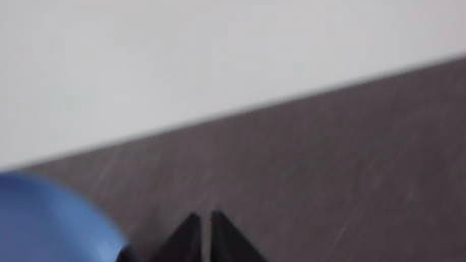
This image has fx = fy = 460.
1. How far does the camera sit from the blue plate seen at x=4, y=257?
35.3 cm
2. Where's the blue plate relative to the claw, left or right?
Left
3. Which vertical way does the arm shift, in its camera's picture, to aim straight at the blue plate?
Down
